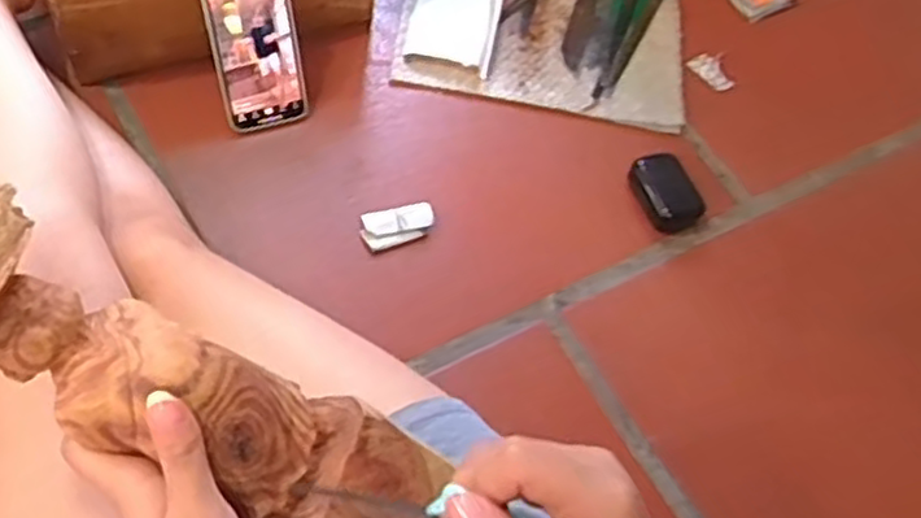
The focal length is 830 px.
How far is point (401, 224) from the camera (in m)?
0.768
